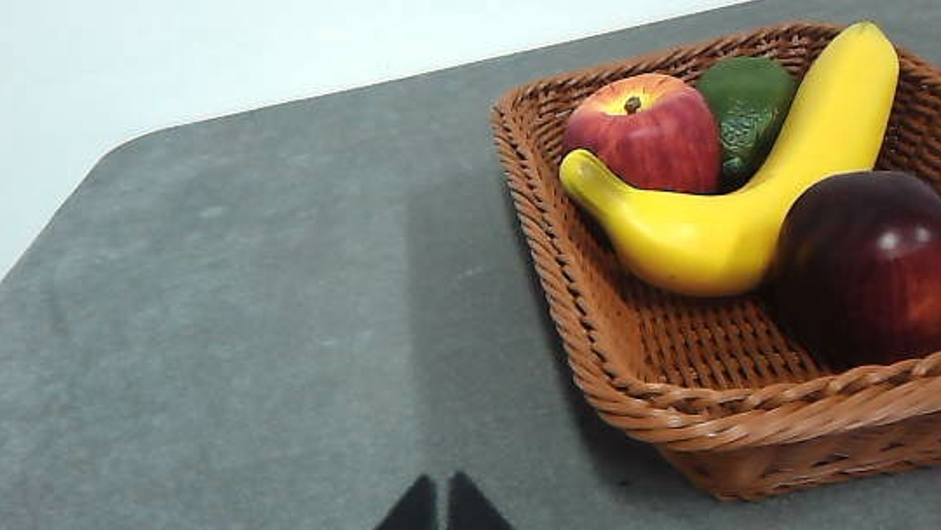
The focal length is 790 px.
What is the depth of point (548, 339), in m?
0.35
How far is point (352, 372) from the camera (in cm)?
35.6
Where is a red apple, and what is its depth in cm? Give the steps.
Pixel: (649, 124)
Endpoints: (566, 123), (716, 136)
Apparent size = sqrt((716 - 566)^2 + (136 - 123)^2) = 151 px
Physical size ≈ 6.4 cm
Distance = focal length * physical size / apparent size = 790 * 6.4 / 151 = 33.5 cm
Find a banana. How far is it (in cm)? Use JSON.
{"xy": [692, 244], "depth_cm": 29.5}
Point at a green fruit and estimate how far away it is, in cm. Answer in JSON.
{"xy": [746, 89], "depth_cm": 37.4}
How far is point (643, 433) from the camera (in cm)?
21.0
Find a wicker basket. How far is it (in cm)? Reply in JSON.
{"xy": [816, 415], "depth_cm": 20.4}
